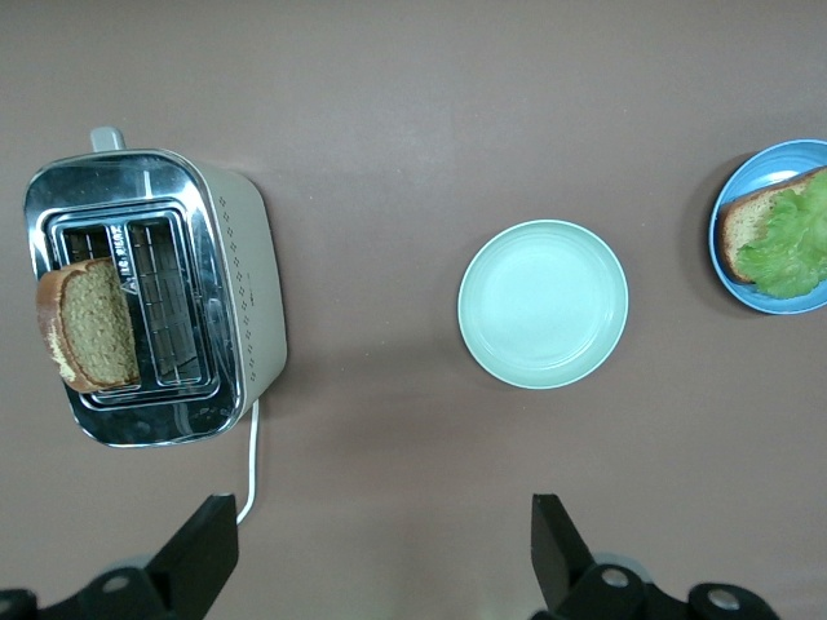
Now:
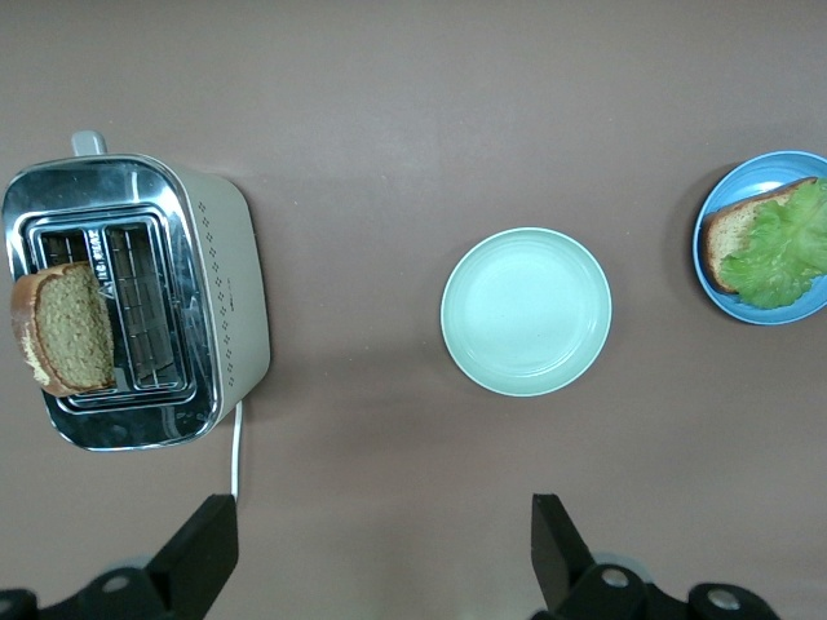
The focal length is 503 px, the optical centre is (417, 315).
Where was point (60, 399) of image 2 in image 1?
[83, 396]
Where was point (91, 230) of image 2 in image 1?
[113, 226]
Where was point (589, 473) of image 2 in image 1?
[607, 465]
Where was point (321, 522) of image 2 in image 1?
[338, 518]
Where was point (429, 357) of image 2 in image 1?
[446, 351]
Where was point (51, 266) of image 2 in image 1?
[73, 263]
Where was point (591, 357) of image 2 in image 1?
[608, 348]
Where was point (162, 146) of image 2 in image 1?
[176, 142]
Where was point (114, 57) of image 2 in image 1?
[127, 53]
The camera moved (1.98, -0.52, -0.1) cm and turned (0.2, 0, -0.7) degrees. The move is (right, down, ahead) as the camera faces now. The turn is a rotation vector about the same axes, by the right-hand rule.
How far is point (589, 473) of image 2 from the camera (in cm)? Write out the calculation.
Match in image 1: (607, 465)
Lens distortion: small
With the camera's turn undone = (607, 465) rotated by (-0.2, 0, 0.7) degrees = (605, 469)
Parallax in x = 605 - 589 = 16 px
Pixels from centre = 605 - 417 = 188 px
Depth = (focal length * move right - pixels from centre * move ahead) / parallax = (503 * 1.98 - 188 * (-0.1)) / 16 = (995.94 - (-18.8)) / 16 = 1014.74 / 16 = 63.4 cm
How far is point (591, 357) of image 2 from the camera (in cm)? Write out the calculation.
Match in image 1: (608, 348)
Lens distortion: small
With the camera's turn undone = (608, 348) rotated by (-0.2, 0, 0.7) degrees = (608, 352)
Parallax in x = 608 - 591 = 17 px
Pixels from centre = 608 - 417 = 191 px
Depth = (focal length * move right - pixels from centre * move ahead) / parallax = (503 * 1.98 - 191 * (-0.1)) / 17 = (995.94 - (-19.1)) / 17 = 1015.04 / 17 = 59.7 cm
